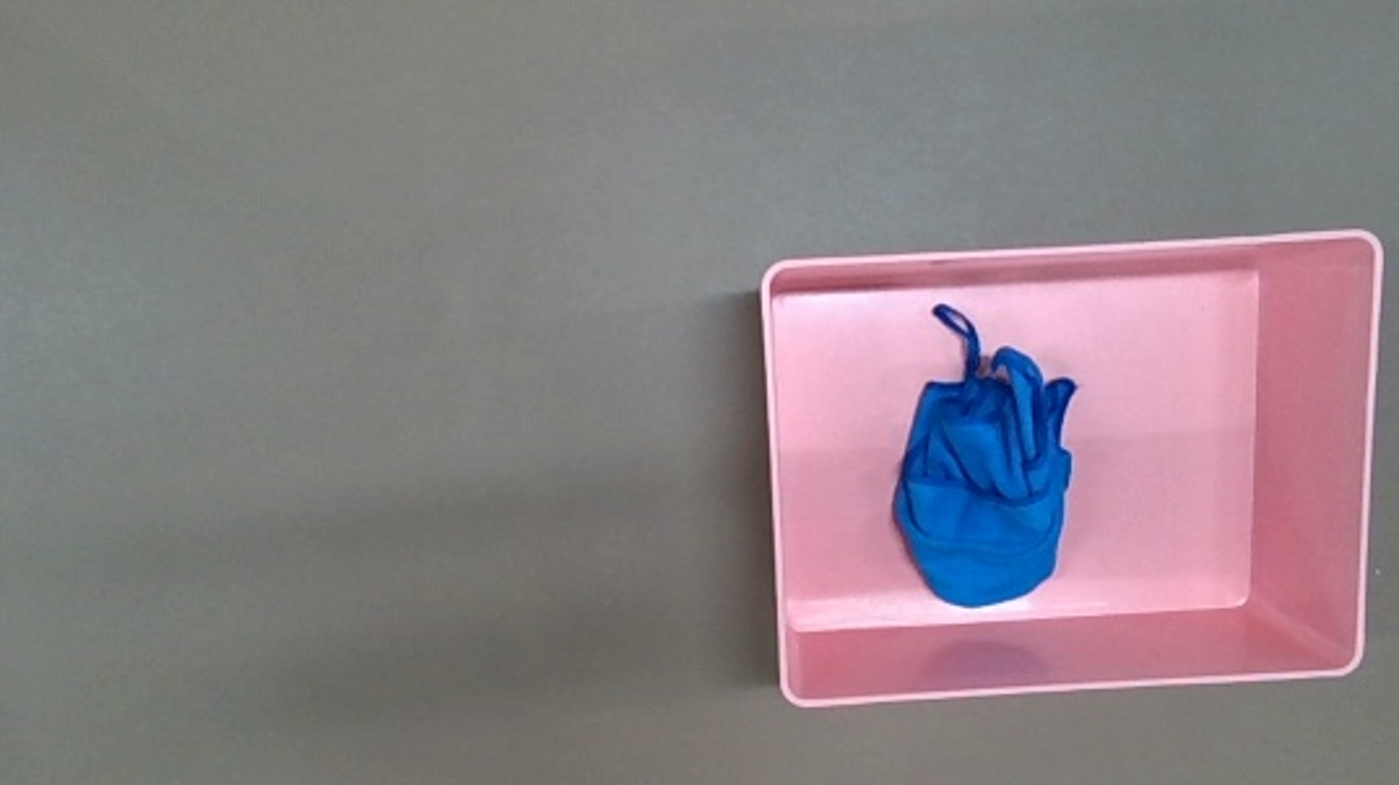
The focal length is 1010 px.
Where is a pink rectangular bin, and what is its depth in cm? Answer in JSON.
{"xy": [1220, 352], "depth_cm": 61.9}
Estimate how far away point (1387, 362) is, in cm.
62.1
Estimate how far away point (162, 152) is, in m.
0.60
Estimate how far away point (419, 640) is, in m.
0.65
